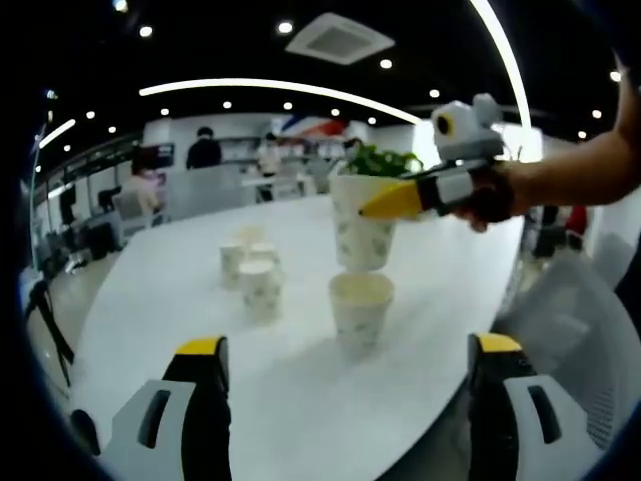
[INFO] the white table at (x=200, y=331) to pixel (x=377, y=415) dist: 26.3 cm.
[INFO] closer: pixel (x=219, y=211) or the white table at (x=200, y=331): The white table at (x=200, y=331).
[INFO] depth at pixel (x=469, y=176): 15.2 cm.
[INFO] pixel (x=343, y=373) to pixel (x=391, y=403) straight line: 6.6 cm.
[INFO] distance between pixel (x=212, y=352) and pixel (x=219, y=211): 115.0 cm.
[INFO] pixel (x=212, y=352) depth value: 7.9 cm.
